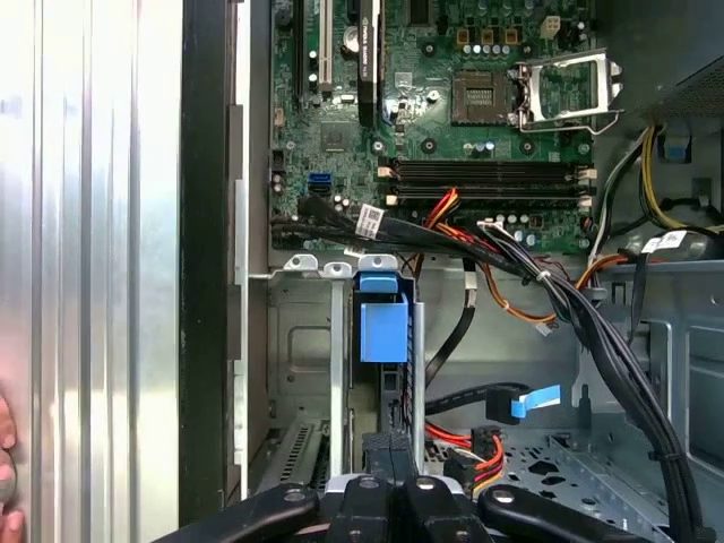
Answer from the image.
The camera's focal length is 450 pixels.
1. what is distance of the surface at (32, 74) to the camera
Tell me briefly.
35.7cm.
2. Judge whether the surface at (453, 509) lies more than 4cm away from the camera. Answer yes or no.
yes
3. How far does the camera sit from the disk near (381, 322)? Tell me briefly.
19.9cm or so.
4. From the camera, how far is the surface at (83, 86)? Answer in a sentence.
The camera is 35.7cm from the surface at (83, 86).
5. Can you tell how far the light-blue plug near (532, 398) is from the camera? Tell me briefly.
Looks like 18.1cm.
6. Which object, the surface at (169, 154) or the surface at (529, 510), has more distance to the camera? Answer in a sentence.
It would be the surface at (169, 154).
